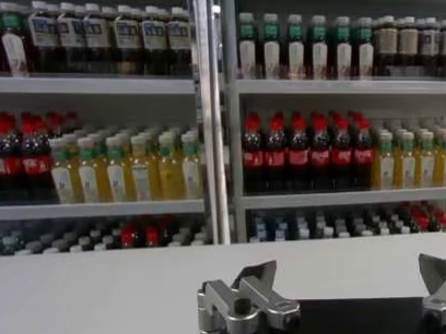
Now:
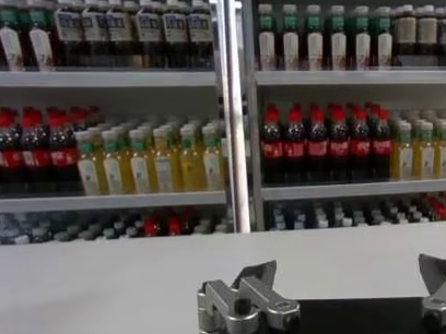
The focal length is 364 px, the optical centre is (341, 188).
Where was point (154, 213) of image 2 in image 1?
[132, 221]
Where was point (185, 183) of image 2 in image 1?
[163, 192]
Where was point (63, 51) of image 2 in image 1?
[38, 57]
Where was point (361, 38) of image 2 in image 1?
[342, 48]
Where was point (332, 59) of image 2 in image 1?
[313, 68]
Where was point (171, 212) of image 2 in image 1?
[149, 220]
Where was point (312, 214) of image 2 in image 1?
[293, 223]
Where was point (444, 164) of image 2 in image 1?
[425, 173]
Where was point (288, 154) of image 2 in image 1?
[268, 163]
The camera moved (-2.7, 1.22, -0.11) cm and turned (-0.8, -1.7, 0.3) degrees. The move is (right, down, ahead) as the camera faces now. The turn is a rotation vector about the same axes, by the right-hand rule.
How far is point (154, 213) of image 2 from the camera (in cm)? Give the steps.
Same point in image 1: (132, 221)
Lens distortion: small
Corrected for the turn = (132, 221) rotated by (0.8, 1.7, -0.3) degrees = (147, 216)
Shift in x = 147 - 154 = -7 px, too small to triangulate
Depth by eye ~ 130.9 cm
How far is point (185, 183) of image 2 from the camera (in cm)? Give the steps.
Same point in image 1: (163, 192)
Lens distortion: small
Corrected for the turn = (163, 192) rotated by (0.8, 1.7, -0.3) degrees = (176, 188)
Shift in x = 176 - 185 = -9 px, too small to triangulate
Depth by eye ~ 112.7 cm
